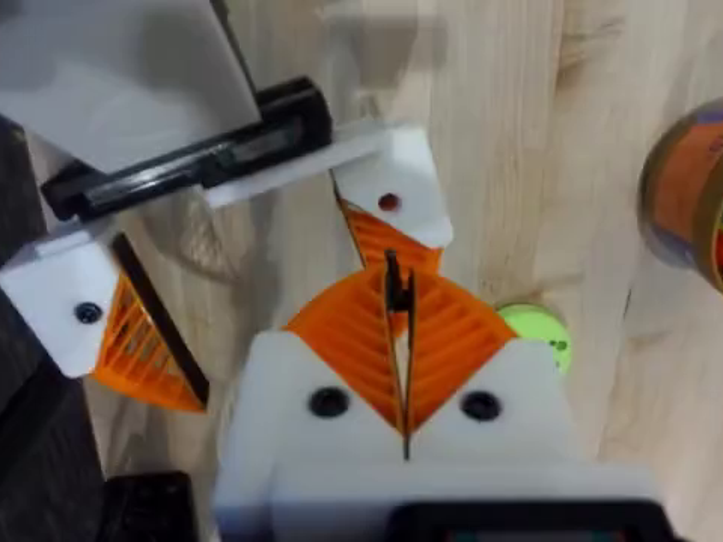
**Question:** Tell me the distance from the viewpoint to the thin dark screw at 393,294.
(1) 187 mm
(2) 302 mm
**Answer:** 1

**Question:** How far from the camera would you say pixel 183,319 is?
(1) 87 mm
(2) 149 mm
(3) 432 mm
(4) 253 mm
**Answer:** 3

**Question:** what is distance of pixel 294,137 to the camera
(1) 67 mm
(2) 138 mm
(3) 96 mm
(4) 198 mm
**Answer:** 4

